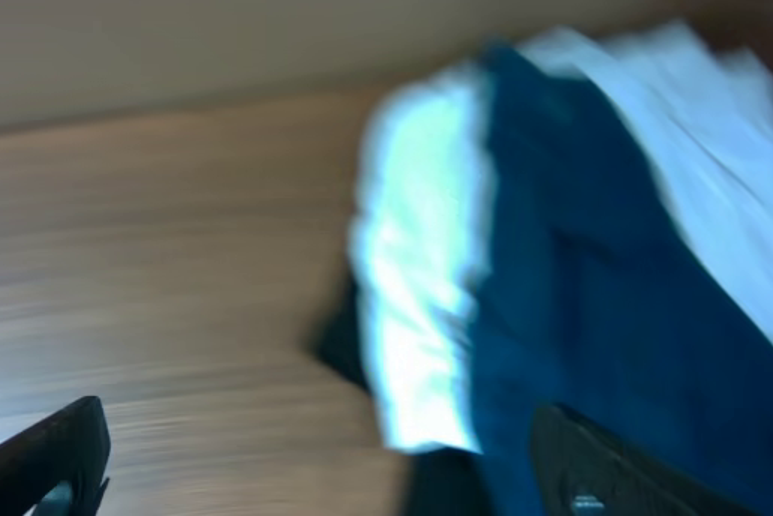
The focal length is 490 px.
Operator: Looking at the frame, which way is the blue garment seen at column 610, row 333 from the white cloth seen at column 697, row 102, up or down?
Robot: down
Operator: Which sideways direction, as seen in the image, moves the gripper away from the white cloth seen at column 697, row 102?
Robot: left
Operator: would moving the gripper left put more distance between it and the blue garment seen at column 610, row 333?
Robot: yep
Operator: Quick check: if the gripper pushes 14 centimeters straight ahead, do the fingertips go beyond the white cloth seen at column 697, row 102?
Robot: nope
